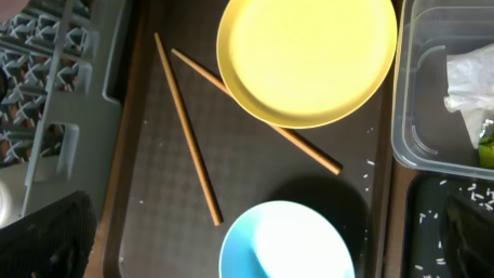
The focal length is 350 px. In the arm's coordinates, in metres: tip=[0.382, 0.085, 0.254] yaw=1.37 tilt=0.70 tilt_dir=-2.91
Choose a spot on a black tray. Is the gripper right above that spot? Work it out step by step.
Black tray: at (163, 250)
Where the gripper would land: (353, 183)
Gap right in the picture ≈ -0.208 m
Gap up in the picture ≈ -0.077 m
Picture right, in the arm's axes = (cos(yaw), sin(yaw)) = (cos(1.37), sin(1.37)) = (0.199, 0.980)
Picture up, in the arm's axes = (-sin(yaw), cos(yaw)) = (-0.980, 0.199)
Move = gap right × picture right + gap up × picture up = -0.208 × (0.199, 0.980) + (-0.077) × (-0.980, 0.199) = (0.034, -0.219) m
New position = tip + move = (0.382, 0.085) + (0.034, -0.219) = (0.416, -0.134) m
Length of the move = √(0.034² + (-0.219)²) = 0.222 m
Lined up (within 0.02 m)? 0.222 ≥ 0.02, so no
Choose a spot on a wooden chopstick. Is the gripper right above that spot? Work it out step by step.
Wooden chopstick: at (332, 166)
Where the gripper would land: (353, 183)
Gap right in the picture ≈ -0.020 m
Gap up in the picture ≈ 0.016 m
Picture right, in the arm's axes = (cos(yaw), sin(yaw)) = (cos(1.37), sin(1.37)) = (0.199, 0.980)
Picture up, in the arm's axes = (-sin(yaw), cos(yaw)) = (-0.980, 0.199)
Move = gap right × picture right + gap up × picture up = -0.020 × (0.199, 0.980) + 0.016 × (-0.980, 0.199) = (-0.020, -0.016) m
New position = tip + move = (0.382, 0.085) + (-0.020, -0.016) = (0.362, 0.069) m
Length of the move = √((-0.020)² + (-0.016)²) = 0.026 m
Lined up (within 0.02 m)? 0.026 ≥ 0.02, so no
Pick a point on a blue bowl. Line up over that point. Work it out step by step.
Blue bowl: at (283, 252)
Where the gripper would land: (353, 183)
Gap right in the picture ≈ -0.069 m
Gap up in the picture ≈ -0.067 m
Picture right, in the arm's axes = (cos(yaw), sin(yaw)) = (cos(1.37), sin(1.37)) = (0.199, 0.980)
Picture up, in the arm's axes = (-sin(yaw), cos(yaw)) = (-0.980, 0.199)
Move = gap right × picture right + gap up × picture up = -0.069 × (0.199, 0.980) + (-0.067) × (-0.980, 0.199) = (0.052, -0.081) m
New position = tip + move = (0.382, 0.085) + (0.052, -0.081) = (0.434, 0.004) m
Length of the move = √(0.052² + (-0.081)²) = 0.096 m
Already lined up (within 0.02 m)? 0.096 ≥ 0.02, so no
